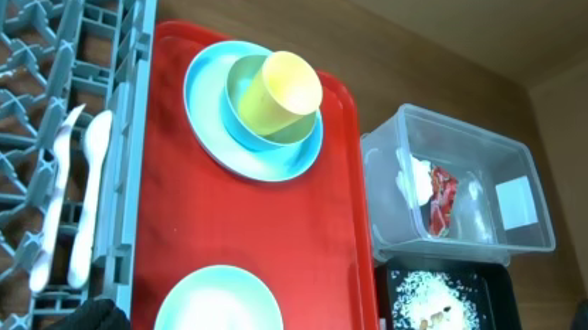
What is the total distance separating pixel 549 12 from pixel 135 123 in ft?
2.520

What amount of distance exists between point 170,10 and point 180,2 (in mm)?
21

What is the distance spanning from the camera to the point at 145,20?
42.4 centimetres

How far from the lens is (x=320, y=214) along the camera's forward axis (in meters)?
0.569

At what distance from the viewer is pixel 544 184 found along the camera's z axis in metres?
0.916

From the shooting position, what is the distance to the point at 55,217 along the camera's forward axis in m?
0.379

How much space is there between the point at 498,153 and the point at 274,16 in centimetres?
41.3

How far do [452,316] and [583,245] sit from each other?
44.1 centimetres

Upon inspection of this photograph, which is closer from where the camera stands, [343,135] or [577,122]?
[343,135]

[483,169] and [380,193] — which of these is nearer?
[380,193]

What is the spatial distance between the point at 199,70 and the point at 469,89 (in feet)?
1.891

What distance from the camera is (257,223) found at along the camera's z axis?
51.9 cm

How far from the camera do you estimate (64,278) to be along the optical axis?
39.3 centimetres

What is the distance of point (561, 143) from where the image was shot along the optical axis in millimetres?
939

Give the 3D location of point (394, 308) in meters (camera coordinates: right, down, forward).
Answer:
(0.130, 0.183, 0.578)

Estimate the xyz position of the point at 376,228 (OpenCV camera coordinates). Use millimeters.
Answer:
(109, 83, 596)

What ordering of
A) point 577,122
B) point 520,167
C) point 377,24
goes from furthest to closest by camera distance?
point 577,122, point 377,24, point 520,167

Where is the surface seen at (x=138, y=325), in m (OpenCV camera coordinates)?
(-0.134, 0.139, 0.418)

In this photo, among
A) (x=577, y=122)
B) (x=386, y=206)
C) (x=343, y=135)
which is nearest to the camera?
(x=386, y=206)

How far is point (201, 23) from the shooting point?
1.907 ft

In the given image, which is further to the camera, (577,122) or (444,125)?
(577,122)

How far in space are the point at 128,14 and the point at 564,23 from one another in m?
0.777

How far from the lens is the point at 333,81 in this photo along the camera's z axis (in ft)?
2.132
